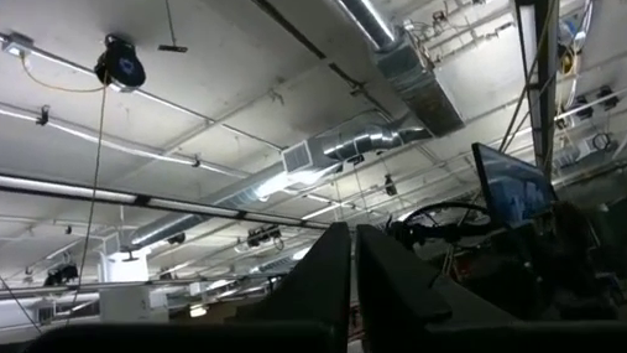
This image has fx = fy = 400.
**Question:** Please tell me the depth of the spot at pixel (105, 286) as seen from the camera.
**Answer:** About 4.182 m.

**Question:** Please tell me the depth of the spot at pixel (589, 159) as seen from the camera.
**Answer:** About 4.009 m.

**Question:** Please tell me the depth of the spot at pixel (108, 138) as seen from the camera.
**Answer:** About 2.771 m.

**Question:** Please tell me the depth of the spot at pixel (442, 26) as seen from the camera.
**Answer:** About 2.476 m.

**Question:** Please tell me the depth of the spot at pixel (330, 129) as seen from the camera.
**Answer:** About 3.351 m.

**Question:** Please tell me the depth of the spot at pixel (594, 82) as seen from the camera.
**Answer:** About 3.393 m.

